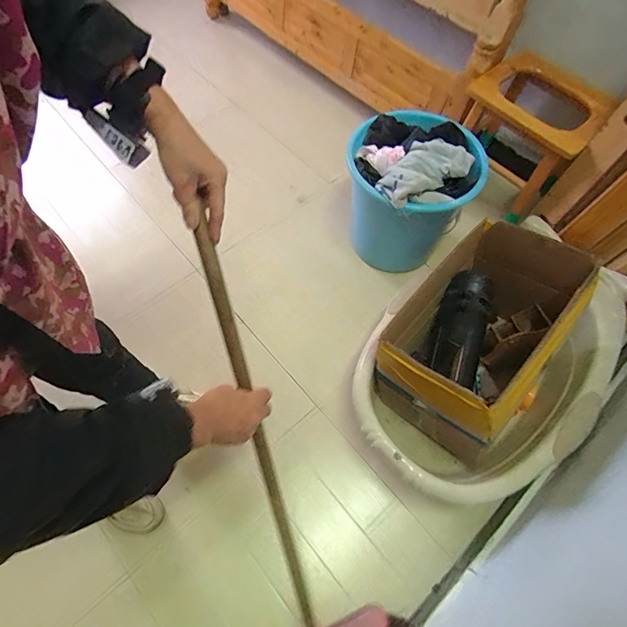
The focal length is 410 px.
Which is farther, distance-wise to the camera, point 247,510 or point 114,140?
point 247,510

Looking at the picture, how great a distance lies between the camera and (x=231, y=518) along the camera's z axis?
3.279 feet

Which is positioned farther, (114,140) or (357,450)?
(357,450)

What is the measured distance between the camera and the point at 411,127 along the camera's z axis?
114.1 centimetres

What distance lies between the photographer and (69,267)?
60.4cm

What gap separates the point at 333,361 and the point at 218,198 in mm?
781

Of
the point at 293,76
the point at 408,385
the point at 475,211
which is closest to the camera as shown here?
the point at 408,385

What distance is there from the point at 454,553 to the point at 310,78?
1.830 metres

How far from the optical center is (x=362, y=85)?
156.6cm

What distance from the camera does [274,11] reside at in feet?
5.489

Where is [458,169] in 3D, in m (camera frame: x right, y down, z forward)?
(0.388, -0.385, 1.085)

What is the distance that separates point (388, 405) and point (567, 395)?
45.2cm

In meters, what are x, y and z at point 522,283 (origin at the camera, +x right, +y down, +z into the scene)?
(0.558, -0.080, 1.087)

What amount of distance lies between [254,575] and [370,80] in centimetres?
162.8

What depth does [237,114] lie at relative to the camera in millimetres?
1582

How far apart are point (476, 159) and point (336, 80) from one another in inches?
33.43

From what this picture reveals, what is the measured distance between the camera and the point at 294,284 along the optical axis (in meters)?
1.348

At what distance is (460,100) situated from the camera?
4.187ft

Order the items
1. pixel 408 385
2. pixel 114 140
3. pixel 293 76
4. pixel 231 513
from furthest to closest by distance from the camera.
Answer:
pixel 293 76
pixel 231 513
pixel 408 385
pixel 114 140

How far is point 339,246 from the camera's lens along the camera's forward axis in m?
1.394

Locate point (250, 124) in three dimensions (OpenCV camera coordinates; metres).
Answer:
(-0.242, -0.731, 1.568)

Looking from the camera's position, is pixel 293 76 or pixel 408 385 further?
pixel 293 76

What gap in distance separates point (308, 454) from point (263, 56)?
70.21 inches
